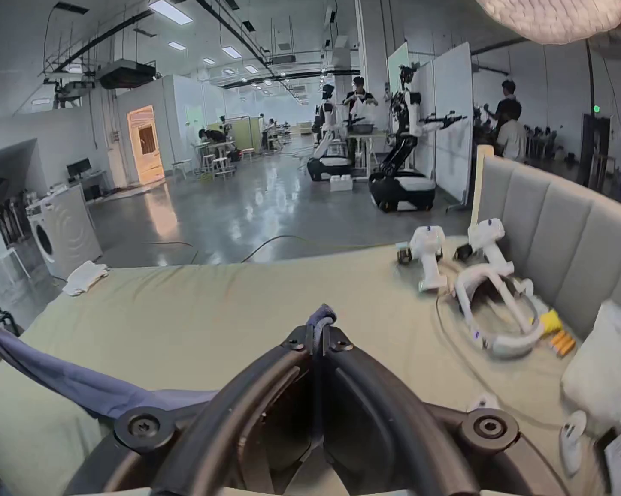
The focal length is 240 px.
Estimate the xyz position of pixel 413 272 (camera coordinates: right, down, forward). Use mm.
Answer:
(343, 87, 771)

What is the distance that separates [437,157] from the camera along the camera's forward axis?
2.814m

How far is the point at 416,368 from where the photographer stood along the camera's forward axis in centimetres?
46.3

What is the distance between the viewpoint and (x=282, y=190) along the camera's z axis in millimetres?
3637

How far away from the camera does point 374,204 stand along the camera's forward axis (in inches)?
106.20

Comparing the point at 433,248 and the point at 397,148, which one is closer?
the point at 433,248

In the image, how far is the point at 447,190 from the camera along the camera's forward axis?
2.653 meters

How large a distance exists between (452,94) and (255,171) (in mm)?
4269

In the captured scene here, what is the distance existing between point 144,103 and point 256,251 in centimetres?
667.5

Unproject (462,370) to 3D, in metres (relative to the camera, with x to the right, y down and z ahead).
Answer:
(0.327, 0.278, 0.427)

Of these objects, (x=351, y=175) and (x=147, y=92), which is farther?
(x=147, y=92)

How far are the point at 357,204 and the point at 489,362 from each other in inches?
97.24

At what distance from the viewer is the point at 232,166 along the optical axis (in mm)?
5417

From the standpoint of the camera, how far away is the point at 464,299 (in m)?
0.542

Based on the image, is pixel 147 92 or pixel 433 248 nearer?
pixel 433 248

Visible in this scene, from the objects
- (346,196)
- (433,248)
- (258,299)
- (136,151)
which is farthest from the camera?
(136,151)

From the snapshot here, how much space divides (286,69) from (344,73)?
175.7 centimetres

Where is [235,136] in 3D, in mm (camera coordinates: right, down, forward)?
(-2112, -3048, 6056)

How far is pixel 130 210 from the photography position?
3754 mm

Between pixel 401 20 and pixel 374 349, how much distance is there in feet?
21.736

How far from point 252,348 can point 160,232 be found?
272.9 cm

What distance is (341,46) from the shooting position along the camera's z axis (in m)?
5.325

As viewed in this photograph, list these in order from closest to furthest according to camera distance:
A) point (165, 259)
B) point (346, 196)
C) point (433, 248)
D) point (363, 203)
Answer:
point (433, 248) < point (165, 259) < point (363, 203) < point (346, 196)
